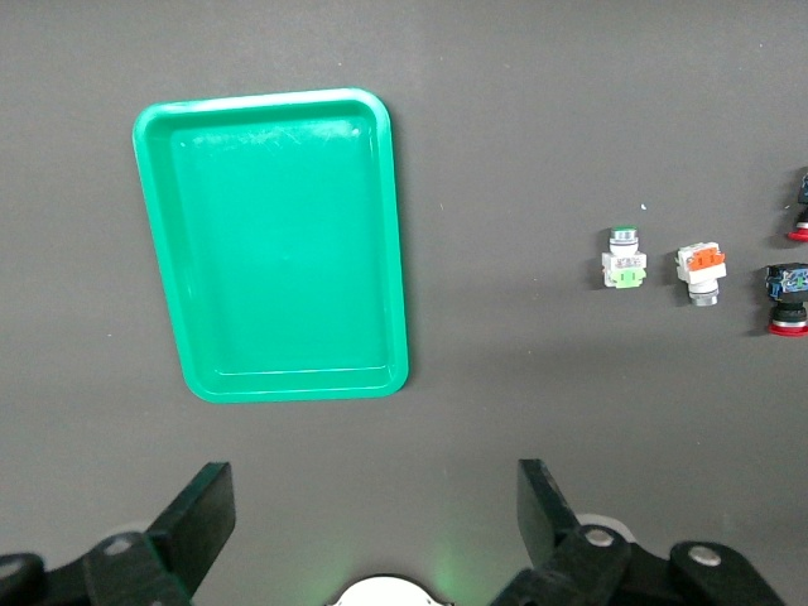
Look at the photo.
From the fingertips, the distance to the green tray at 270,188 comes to 44.0 centimetres.
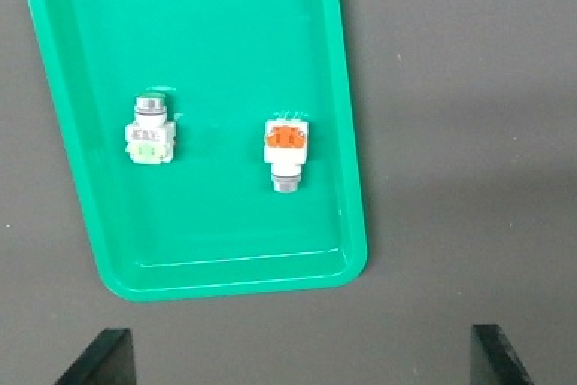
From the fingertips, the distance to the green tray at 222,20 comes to 40.9 centimetres.
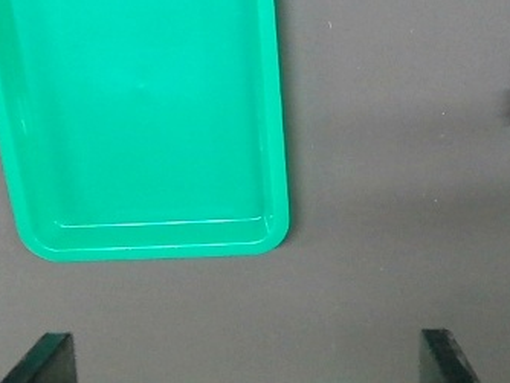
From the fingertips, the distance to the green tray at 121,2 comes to 43.9 centimetres.
